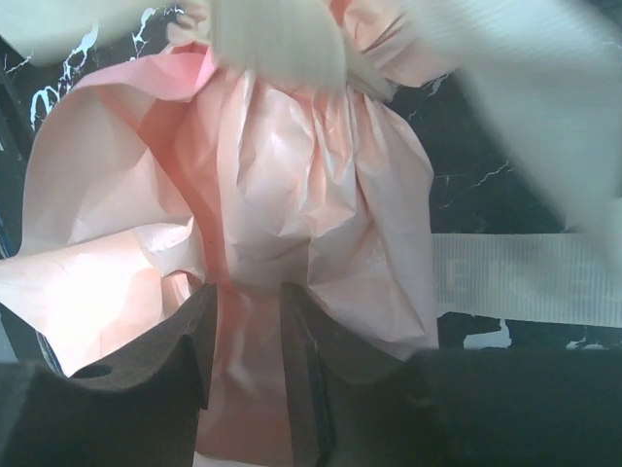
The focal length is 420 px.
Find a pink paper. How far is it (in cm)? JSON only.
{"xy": [174, 122], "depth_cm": 13.9}
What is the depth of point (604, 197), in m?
0.11
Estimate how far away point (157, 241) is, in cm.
13.5
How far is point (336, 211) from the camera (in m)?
0.11
